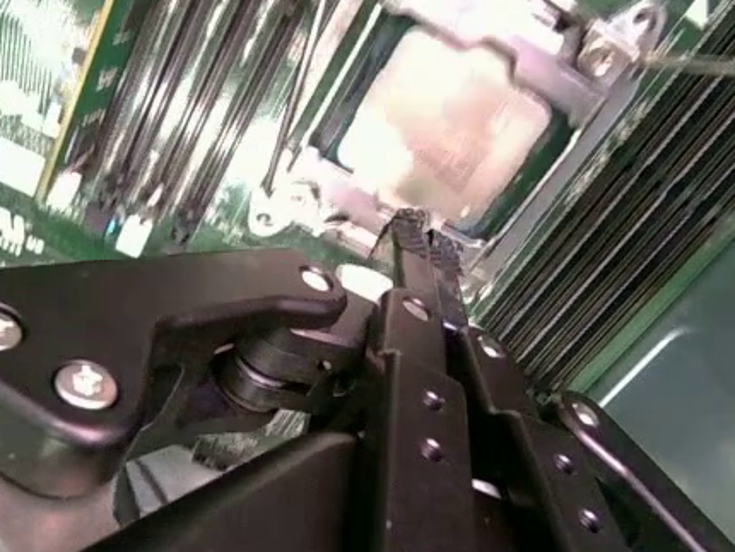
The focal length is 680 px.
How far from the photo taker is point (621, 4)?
16.5cm

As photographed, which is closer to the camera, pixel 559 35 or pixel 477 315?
pixel 559 35

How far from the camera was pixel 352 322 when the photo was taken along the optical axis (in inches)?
4.68

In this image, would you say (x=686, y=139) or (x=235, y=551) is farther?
(x=686, y=139)

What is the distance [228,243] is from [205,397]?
0.098m

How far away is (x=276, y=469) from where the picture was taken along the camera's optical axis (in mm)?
77

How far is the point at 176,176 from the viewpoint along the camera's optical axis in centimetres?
18.4

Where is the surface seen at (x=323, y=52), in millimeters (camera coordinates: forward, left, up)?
(169, 11, 55)

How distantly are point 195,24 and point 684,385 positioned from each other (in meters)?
0.160

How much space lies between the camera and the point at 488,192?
18.1 centimetres

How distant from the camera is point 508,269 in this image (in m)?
0.199

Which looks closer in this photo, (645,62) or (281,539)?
(281,539)

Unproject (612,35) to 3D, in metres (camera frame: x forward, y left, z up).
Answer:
(0.166, -0.059, 0.058)

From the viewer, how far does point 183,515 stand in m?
0.066

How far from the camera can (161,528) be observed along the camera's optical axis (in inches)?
2.48

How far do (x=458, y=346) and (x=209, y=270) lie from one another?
47 millimetres

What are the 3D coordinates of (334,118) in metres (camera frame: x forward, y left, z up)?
(0.176, 0.009, 0.040)

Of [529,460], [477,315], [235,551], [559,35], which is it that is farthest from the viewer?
[477,315]

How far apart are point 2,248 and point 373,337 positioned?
142mm

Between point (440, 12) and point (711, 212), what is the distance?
95 millimetres

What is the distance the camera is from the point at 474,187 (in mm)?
180

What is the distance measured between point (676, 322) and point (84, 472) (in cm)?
18.2

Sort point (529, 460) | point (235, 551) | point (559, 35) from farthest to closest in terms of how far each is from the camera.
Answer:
point (559, 35) → point (529, 460) → point (235, 551)
